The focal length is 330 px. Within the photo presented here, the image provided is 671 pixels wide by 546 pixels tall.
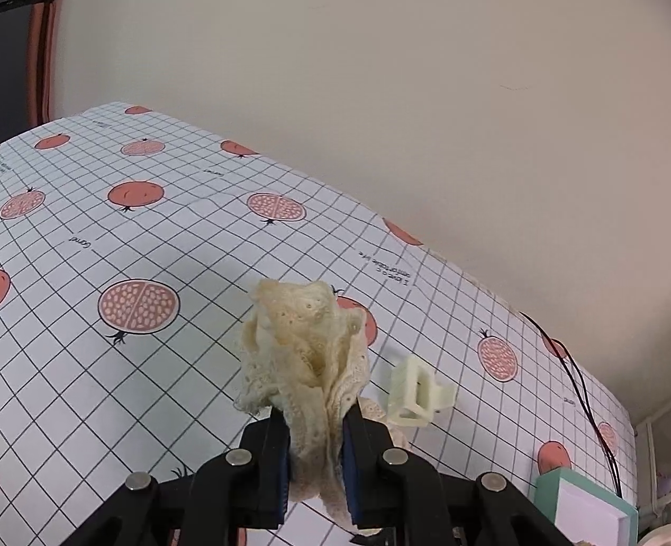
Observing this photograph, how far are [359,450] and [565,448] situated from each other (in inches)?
14.13

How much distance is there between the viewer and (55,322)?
7.26 inches

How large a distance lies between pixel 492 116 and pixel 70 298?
0.51m

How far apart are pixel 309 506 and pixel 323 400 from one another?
0.12m

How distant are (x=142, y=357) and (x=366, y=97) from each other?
424 mm

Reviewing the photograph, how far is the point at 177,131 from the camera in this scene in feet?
1.56

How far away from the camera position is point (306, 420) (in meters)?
0.09

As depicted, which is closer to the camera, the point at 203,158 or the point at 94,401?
the point at 94,401

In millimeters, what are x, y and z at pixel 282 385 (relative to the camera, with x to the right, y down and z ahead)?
(-17, 36, 99)

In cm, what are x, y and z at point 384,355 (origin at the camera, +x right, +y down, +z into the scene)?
(4.4, 7.2, 27.8)

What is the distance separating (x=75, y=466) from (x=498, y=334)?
436 mm

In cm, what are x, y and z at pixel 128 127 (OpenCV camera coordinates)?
(-35.7, -27.2, 45.2)

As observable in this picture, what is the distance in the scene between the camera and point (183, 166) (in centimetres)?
40.0

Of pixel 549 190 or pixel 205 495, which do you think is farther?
pixel 549 190

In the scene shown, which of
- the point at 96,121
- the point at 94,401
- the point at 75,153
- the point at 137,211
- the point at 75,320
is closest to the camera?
the point at 94,401

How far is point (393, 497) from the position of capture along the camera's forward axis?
6.1 centimetres

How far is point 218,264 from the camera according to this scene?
0.951ft

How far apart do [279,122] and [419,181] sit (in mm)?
241

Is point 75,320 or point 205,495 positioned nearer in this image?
point 205,495

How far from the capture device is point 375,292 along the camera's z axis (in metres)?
0.34

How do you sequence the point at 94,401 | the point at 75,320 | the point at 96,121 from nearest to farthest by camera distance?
the point at 94,401 < the point at 75,320 < the point at 96,121

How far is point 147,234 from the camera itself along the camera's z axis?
0.29m

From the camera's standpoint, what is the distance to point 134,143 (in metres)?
0.41
